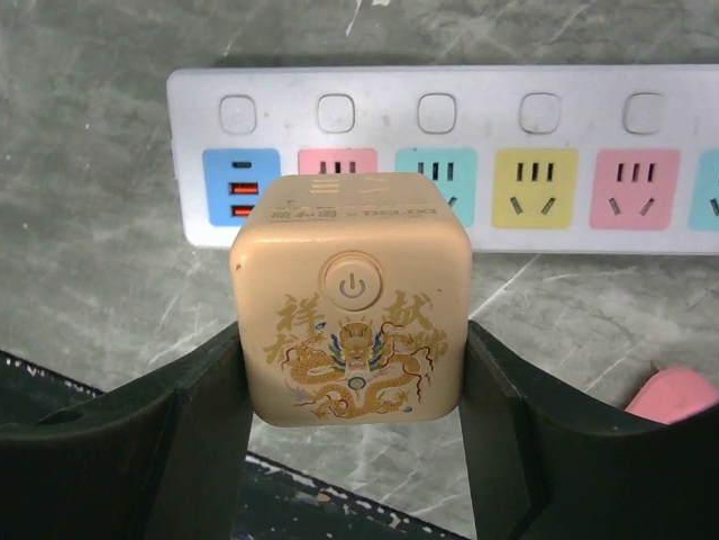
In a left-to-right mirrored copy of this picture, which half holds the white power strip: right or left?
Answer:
left
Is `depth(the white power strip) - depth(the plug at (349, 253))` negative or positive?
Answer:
positive
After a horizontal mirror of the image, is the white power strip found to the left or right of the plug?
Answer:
left
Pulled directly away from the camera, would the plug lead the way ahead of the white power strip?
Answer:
no
